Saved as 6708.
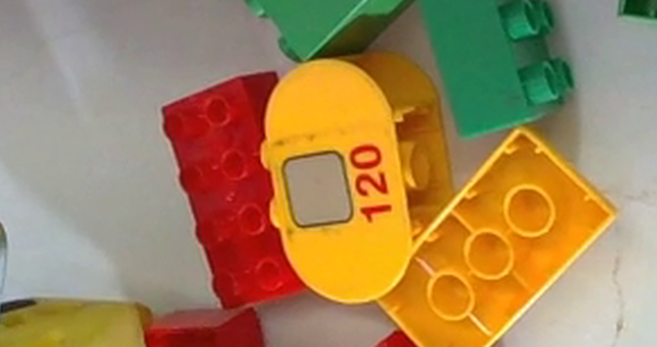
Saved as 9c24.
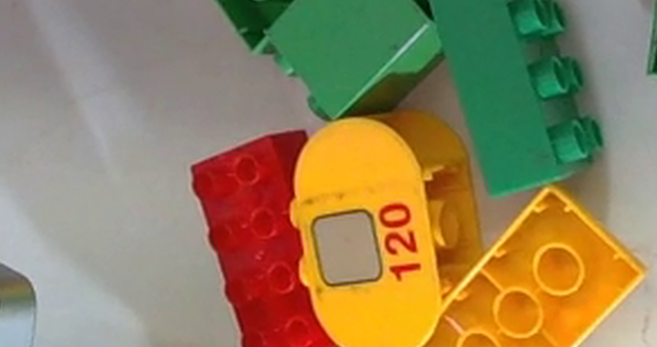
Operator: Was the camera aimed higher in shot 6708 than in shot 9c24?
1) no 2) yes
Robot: 1)
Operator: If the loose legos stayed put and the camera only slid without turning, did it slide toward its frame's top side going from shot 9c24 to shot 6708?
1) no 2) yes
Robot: 1)
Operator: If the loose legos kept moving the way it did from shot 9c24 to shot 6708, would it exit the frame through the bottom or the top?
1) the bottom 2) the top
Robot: 2)
